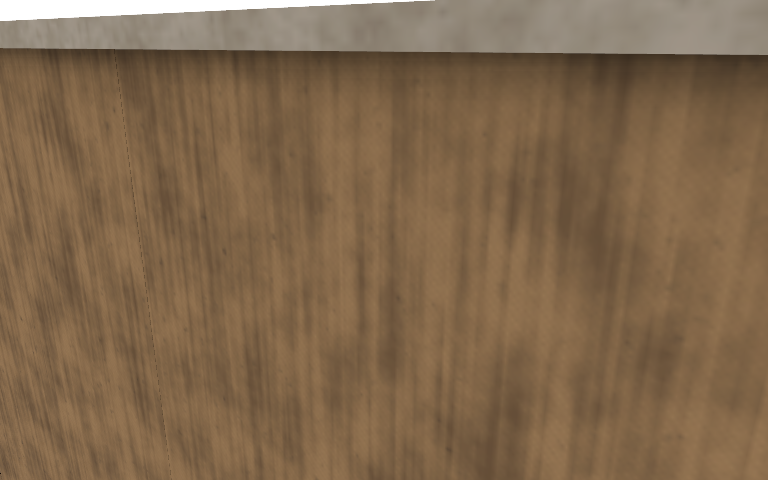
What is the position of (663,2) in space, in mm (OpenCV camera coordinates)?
(182, -155, 385)

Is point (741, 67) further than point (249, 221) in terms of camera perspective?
No

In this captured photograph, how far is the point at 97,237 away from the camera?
1.007 m

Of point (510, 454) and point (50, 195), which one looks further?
point (50, 195)

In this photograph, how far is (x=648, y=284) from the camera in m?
0.485

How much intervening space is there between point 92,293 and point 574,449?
2.879 ft

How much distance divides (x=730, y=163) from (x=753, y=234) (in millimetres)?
55

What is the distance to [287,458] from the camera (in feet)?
2.771

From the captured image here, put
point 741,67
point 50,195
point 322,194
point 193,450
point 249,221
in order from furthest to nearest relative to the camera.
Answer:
point 50,195 → point 193,450 → point 249,221 → point 322,194 → point 741,67

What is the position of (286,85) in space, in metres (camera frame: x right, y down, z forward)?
(-0.110, -0.174, 0.665)

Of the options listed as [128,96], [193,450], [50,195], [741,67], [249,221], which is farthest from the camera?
[50,195]

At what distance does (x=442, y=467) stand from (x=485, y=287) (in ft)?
0.769

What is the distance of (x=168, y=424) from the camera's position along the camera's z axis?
40.42 inches

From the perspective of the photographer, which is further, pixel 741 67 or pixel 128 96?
pixel 128 96

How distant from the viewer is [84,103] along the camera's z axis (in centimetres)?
92.4

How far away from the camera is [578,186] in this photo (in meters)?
0.499

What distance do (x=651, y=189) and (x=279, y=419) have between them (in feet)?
1.936

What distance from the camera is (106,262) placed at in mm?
1011

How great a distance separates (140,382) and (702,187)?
0.949 meters

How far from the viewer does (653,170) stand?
1.512ft

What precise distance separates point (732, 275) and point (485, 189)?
21.2 cm

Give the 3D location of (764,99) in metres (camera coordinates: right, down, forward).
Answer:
(0.262, -0.097, 0.407)

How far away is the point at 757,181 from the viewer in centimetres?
42.2
